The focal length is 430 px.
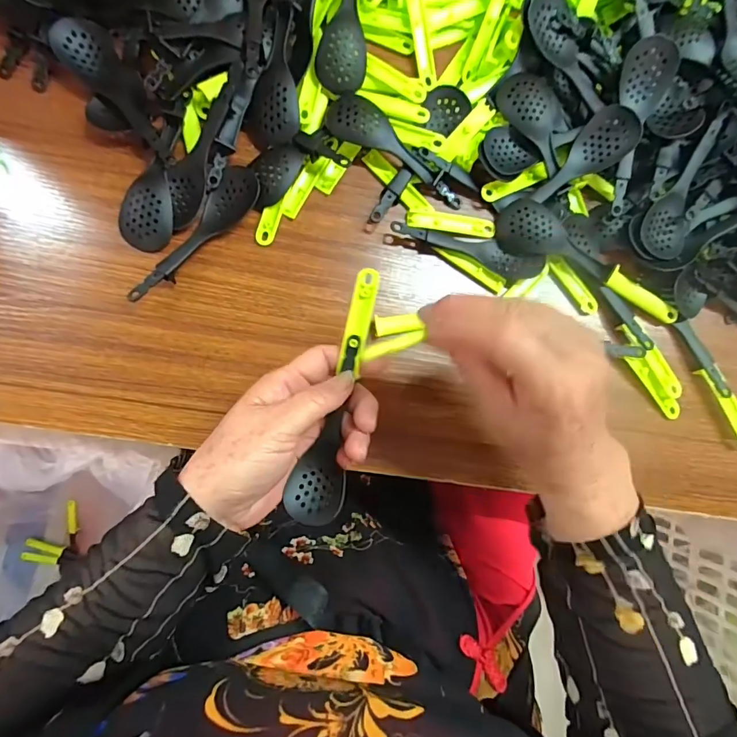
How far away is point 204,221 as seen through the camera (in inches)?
13.43

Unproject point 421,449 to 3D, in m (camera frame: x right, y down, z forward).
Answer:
(0.043, 0.066, 0.354)

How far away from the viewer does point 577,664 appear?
11.89 inches

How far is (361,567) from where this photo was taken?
0.358 m

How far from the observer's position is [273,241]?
1.137 ft

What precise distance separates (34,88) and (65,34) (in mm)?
47

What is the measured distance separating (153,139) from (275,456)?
0.257 metres

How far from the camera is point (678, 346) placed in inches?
15.08

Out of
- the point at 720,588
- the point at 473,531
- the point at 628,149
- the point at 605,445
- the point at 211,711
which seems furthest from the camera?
the point at 720,588

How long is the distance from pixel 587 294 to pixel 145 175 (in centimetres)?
36.9

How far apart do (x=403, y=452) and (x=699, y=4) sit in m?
0.449

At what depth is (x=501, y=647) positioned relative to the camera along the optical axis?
378mm

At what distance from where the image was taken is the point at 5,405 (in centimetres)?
31.5

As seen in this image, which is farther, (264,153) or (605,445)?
(264,153)

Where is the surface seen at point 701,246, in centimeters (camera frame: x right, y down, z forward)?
(28.1, -10.2, 36.6)

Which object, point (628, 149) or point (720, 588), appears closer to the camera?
point (628, 149)

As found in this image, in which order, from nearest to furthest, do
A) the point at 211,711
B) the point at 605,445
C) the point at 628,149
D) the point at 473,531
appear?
the point at 211,711 → the point at 605,445 → the point at 628,149 → the point at 473,531

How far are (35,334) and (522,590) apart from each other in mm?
472

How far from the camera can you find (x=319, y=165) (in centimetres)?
35.4

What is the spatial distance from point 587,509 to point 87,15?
0.489 m

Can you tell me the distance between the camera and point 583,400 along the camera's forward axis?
0.223 metres

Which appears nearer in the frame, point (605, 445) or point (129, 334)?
point (605, 445)

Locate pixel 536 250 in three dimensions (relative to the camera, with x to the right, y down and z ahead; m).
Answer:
(0.139, -0.098, 0.362)
